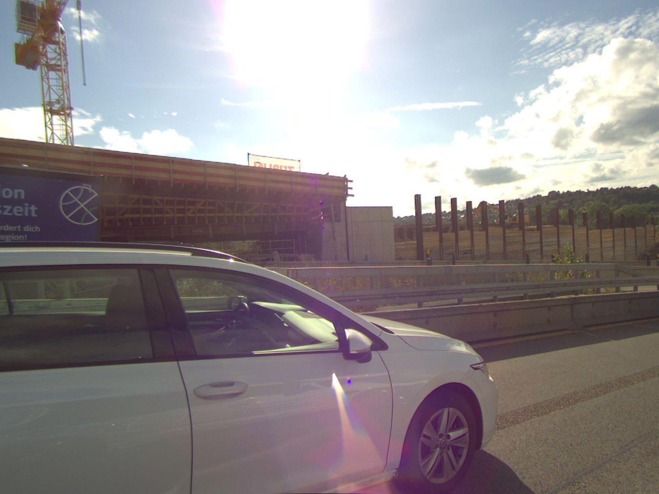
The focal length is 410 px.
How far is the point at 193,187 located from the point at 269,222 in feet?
17.7

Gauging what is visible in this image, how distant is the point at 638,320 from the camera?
28.2ft

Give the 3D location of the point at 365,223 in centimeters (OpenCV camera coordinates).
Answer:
(259, -168, 2971)

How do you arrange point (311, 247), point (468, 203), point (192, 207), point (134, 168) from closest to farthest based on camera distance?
1. point (134, 168)
2. point (192, 207)
3. point (311, 247)
4. point (468, 203)

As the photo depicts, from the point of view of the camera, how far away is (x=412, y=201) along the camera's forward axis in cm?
3173

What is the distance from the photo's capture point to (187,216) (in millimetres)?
26576

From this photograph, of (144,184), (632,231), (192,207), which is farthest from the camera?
(632,231)

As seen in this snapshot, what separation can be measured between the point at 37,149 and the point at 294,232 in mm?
15985

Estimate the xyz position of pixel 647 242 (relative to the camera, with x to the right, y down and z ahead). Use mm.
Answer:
(43323, -648, 55673)

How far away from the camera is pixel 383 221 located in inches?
1206

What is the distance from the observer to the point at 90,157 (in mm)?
19255

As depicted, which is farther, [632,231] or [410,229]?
[632,231]

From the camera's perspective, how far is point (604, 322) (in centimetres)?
827

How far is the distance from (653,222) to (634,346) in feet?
234

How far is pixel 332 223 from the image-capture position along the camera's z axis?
27800mm

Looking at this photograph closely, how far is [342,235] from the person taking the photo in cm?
2830

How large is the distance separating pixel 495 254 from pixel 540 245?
761cm

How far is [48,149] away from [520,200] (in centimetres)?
3733

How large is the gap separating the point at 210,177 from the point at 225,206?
299 centimetres

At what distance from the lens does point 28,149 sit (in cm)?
1794

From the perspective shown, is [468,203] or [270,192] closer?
[270,192]

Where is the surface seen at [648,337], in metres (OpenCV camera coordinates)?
(5.68, 1.56, 7.27)

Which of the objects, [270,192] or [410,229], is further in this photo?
[410,229]
